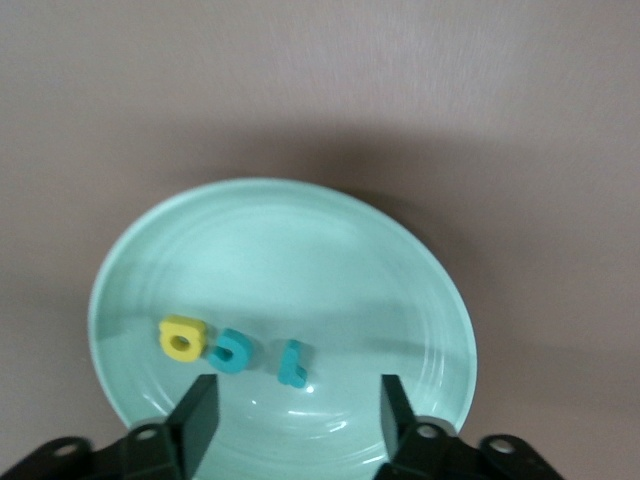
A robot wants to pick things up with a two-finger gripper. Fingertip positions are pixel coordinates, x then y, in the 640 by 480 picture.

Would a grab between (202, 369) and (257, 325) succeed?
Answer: Yes

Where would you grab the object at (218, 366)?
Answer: [[210, 382], [255, 315]]

